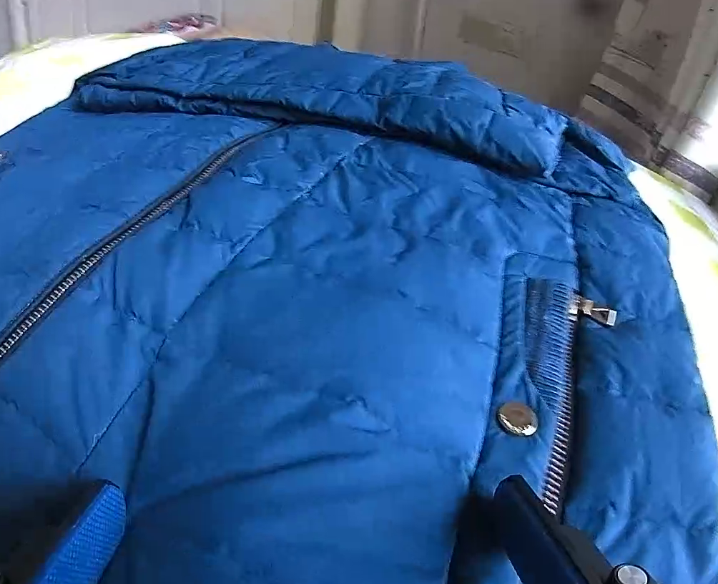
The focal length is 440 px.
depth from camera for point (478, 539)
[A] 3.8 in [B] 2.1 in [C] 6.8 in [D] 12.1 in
[A] 3.8 in
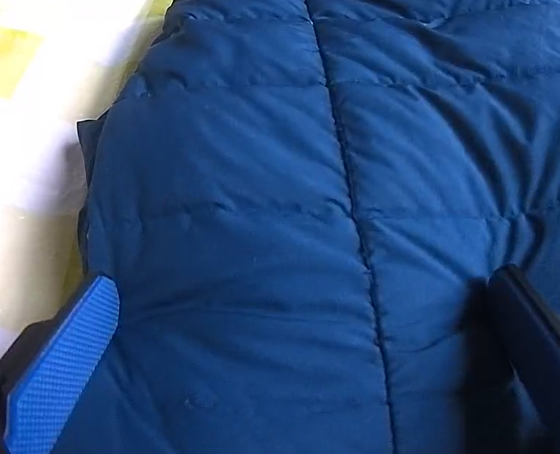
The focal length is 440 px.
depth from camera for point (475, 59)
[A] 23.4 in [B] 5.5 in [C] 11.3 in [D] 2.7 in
[B] 5.5 in
